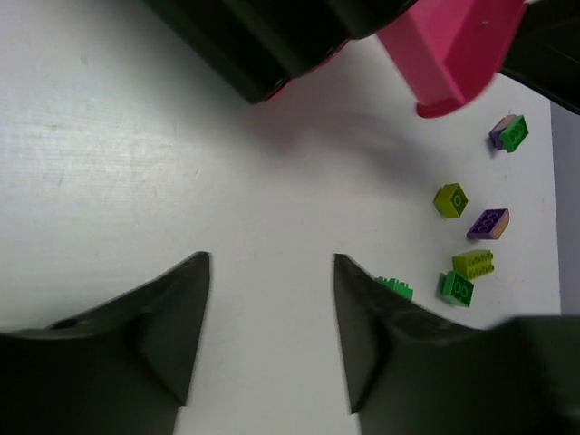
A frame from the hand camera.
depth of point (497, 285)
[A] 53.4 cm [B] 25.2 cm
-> A
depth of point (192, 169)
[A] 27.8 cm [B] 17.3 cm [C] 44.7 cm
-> A
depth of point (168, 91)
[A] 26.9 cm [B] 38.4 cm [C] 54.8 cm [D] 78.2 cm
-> A
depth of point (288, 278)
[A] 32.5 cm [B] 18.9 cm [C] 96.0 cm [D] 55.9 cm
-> A
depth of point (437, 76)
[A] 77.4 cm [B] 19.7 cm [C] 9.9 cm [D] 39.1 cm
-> B
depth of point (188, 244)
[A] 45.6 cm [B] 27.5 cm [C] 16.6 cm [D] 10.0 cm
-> B
